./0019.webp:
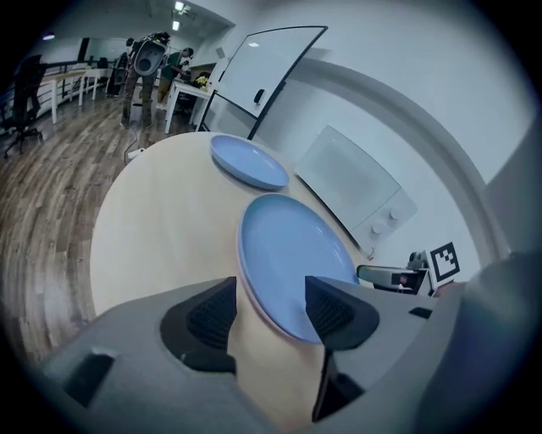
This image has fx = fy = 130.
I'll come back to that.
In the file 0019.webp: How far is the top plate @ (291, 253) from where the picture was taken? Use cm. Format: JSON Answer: {"value_cm": 15.6}
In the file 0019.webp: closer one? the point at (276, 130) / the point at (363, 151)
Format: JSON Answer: {"value": "point at (363, 151)"}
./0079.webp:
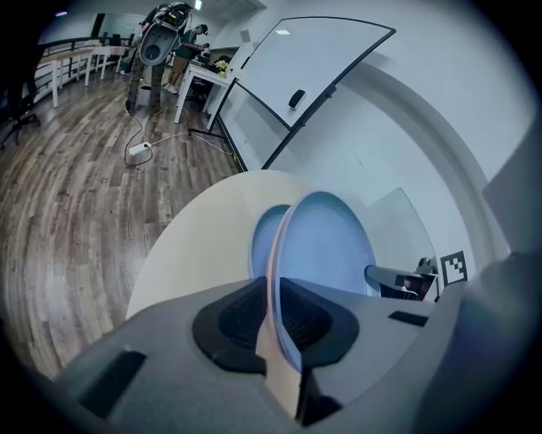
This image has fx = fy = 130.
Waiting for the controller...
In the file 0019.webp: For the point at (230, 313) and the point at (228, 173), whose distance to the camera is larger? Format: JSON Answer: {"value": "point at (228, 173)"}
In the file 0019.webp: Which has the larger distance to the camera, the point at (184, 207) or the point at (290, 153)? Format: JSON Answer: {"value": "point at (290, 153)"}
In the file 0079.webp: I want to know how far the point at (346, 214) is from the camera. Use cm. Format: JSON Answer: {"value_cm": 20.5}
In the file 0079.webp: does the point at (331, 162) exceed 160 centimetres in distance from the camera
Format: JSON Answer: {"value": false}
